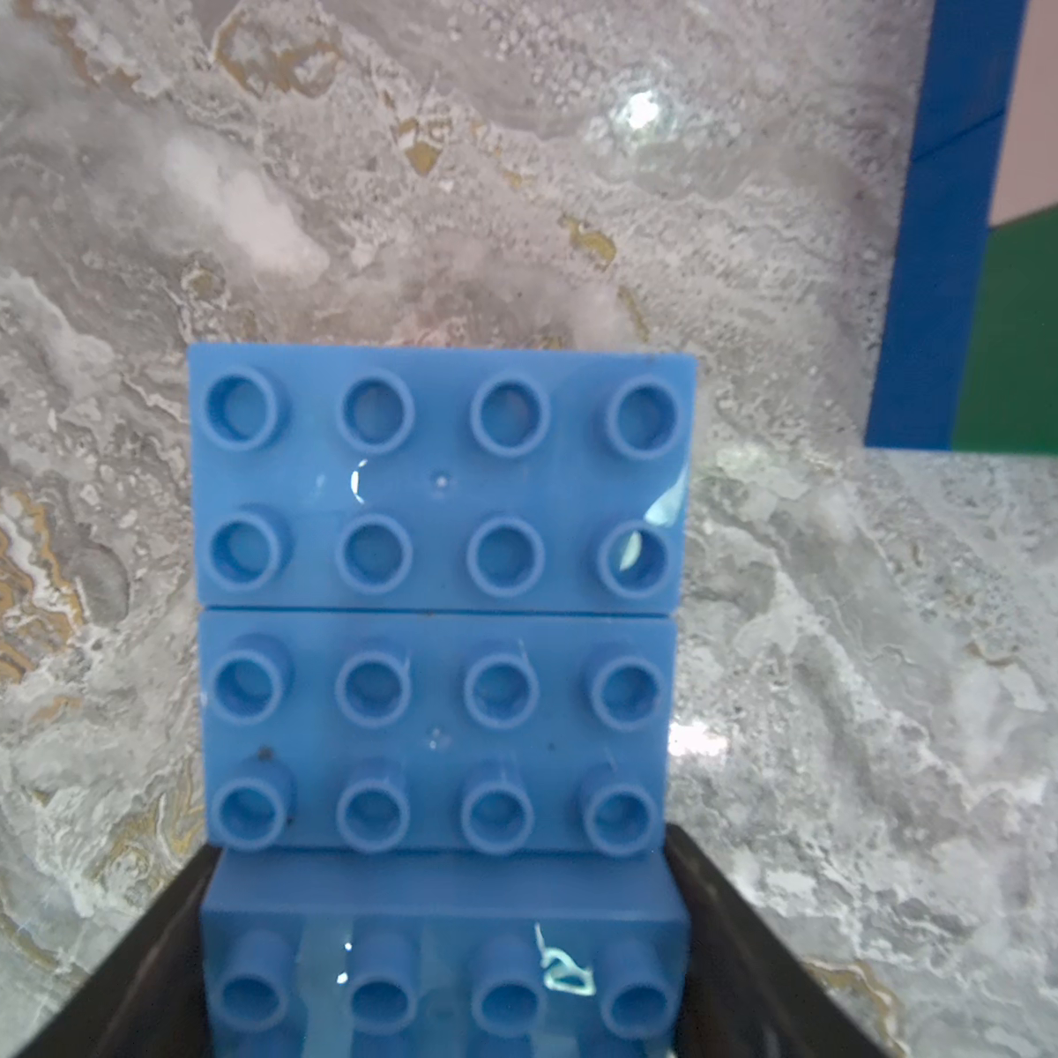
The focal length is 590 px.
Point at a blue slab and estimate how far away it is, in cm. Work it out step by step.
Position in the image: (413, 953)
Edge pixels: (204, 953), (686, 953)
Span in pixels = 686 - 204 = 482 px
Real span ≈ 5.9 cm
Distance from the camera = focal length × real span / span in pixels = 590 × 5.9 / 482 = 7.2 cm
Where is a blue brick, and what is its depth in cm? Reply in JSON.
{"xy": [984, 90], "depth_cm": 9.2}
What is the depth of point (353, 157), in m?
0.106
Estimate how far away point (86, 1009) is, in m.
0.062
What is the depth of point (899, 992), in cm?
13.0
